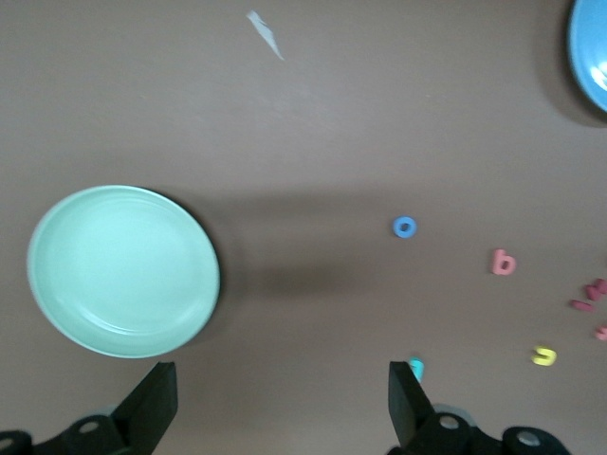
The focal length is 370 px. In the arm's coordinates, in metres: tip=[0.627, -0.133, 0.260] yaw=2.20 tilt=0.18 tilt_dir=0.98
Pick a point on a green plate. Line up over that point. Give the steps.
Green plate: pixel (123, 267)
Where the gripper would land: (282, 227)
Offset right in the image ≈ -0.183 m
Offset up in the image ≈ -0.040 m
Image right, in the arm's axes = (cos(yaw), sin(yaw)) = (cos(2.20), sin(2.20)) = (-0.589, 0.808)
Image up, in the arm's axes = (-sin(yaw), cos(yaw)) = (-0.808, -0.589)
Move = offset right · image right + offset up · image up = -0.183 · (-0.589, 0.808) + (-0.040) · (-0.808, -0.589) = (0.140, -0.124) m
Target = tip + move = (0.627, -0.133) + (0.140, -0.124) = (0.767, -0.257) m
Distance to move = √(0.140² + (-0.124)²) = 0.187 m
Lined up before the move (within 0.02 m)? 0.187 ≥ 0.02, so no
